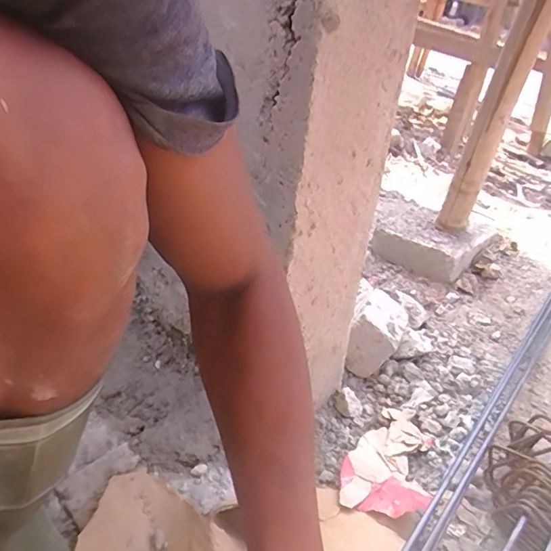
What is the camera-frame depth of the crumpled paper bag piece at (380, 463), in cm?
60.2
